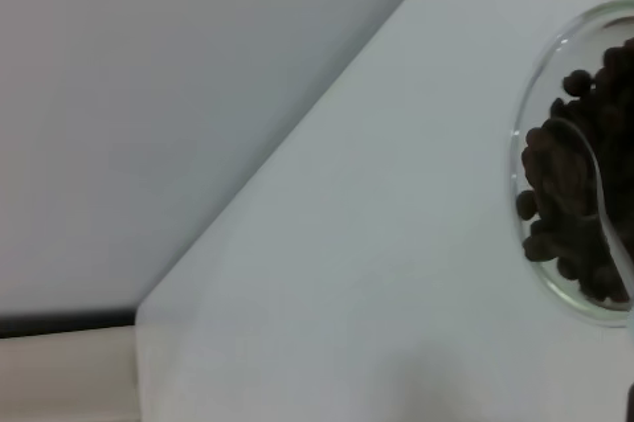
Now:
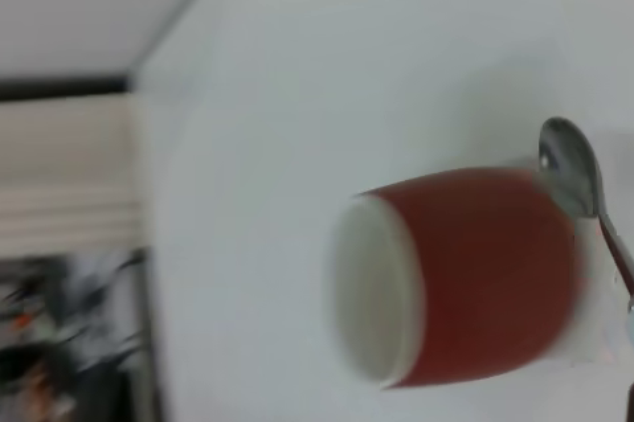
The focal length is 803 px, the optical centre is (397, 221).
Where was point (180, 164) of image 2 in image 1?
[176, 395]
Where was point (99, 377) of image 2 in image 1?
out of view
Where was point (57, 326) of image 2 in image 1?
out of view
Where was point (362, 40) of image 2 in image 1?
[325, 305]
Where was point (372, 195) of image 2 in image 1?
out of view
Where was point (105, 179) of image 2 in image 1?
[107, 406]
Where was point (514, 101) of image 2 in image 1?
[441, 376]
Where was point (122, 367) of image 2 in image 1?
out of view
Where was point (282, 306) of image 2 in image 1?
out of view
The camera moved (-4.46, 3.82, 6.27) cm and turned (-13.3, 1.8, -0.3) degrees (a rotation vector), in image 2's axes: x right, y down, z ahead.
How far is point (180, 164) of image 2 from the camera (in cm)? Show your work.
Same point in image 1: (176, 395)
Lens distortion: small
Without the rotation = (176, 395) rotated by (13.3, -1.8, 0.3) degrees = (153, 205)
Parallax in y = 205 - 164 = 41 px
Pixels from centre = 205 - 221 = -16 px
Depth = (focal length · move down - pixels from centre · move ahead) / parallax = (803 · 3.82 - (-16) · 6.27) / 41 = (3067.46 - (-100.32)) / 41 = 3167.78 / 41 = 77.3 cm
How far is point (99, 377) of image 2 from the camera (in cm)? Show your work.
Same point in image 1: out of view, so can't triangulate
Estimated depth ≈ 134.1 cm
